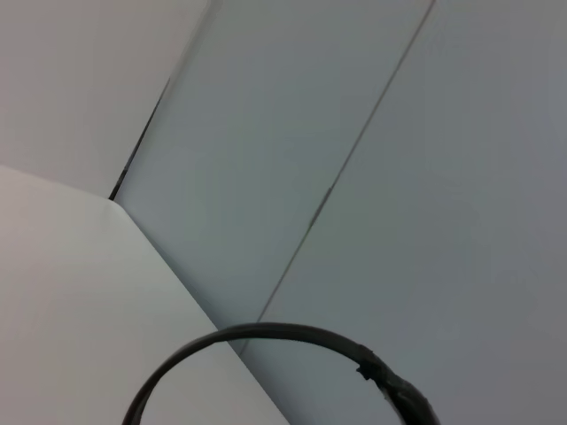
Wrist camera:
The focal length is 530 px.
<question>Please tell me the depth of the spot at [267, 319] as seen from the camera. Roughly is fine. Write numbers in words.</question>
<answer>Five hundred sixty-one millimetres.</answer>
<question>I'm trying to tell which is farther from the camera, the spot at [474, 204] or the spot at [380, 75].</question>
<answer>The spot at [380, 75].</answer>
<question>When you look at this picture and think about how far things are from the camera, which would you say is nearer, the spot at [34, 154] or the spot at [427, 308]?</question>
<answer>The spot at [427, 308].</answer>
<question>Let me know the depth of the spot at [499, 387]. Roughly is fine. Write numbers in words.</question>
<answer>Three hundred eighty-five millimetres.</answer>
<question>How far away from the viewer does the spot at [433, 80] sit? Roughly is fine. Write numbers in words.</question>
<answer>Four hundred eighty-two millimetres.</answer>
